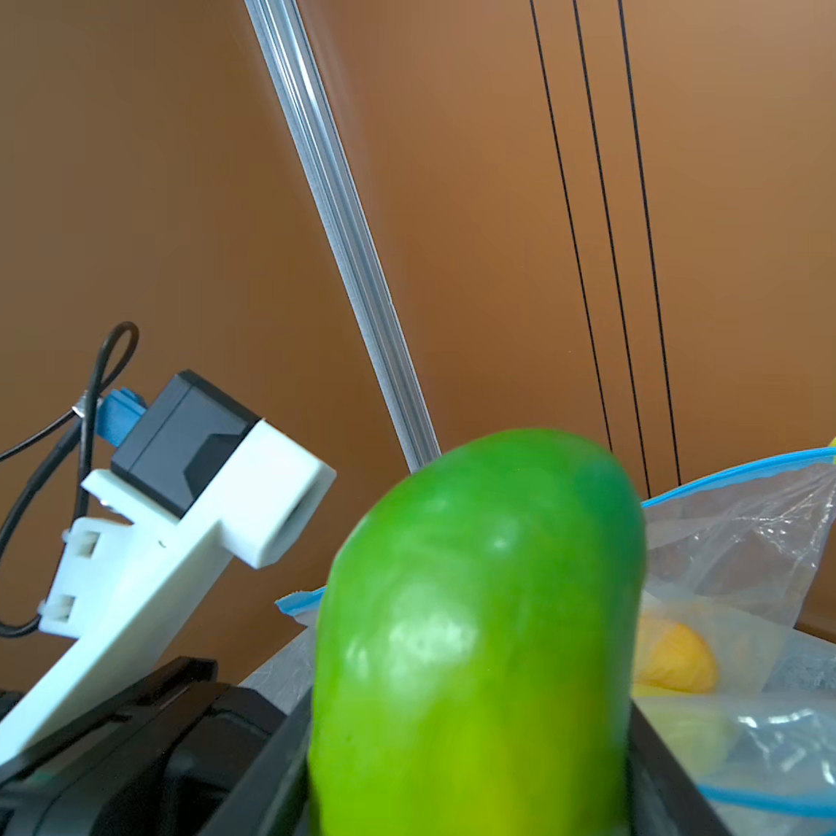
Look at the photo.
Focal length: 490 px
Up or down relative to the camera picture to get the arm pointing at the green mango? Up.
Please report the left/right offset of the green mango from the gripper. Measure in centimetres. Right by 0.1 centimetres.
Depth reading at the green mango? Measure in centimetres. Approx. 6.3 centimetres.
